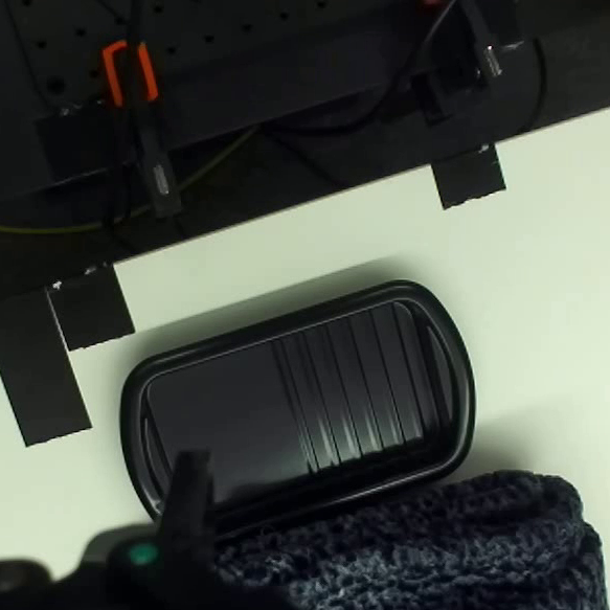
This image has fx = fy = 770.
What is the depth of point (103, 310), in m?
0.559
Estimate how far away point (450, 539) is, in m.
0.527
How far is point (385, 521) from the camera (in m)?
0.555
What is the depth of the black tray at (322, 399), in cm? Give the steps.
True span ~ 26.3 cm
Opposite edges: (129, 469), (469, 363)
Span in pixels = sqrt((469 - 129)**2 + (469 - 363)**2) = 356 px
Depth = focal length * true span / span in pixels = 770 * 26.3 / 356 = 56.9 cm
